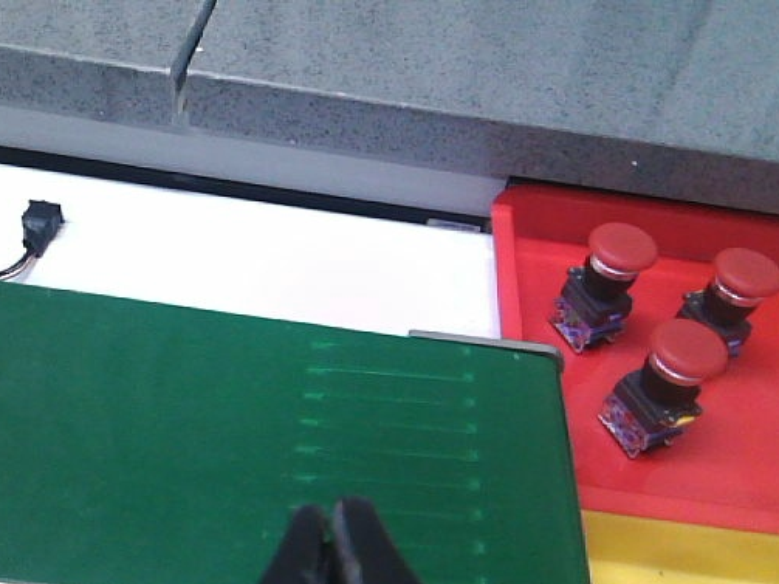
(1) Vertically in the frame, which direction is the red button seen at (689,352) from the red tray seen at (748,465): down or up?
Solution: up
(2) So the gripper opens to 8 centimetres. Is the red button too wide for it? Return a boolean.
Solution: false
(3) Assuming the camera doesn't move, which way should the red button be pushed sideways so it sits in the horizontal centre of the image?
Solution: left
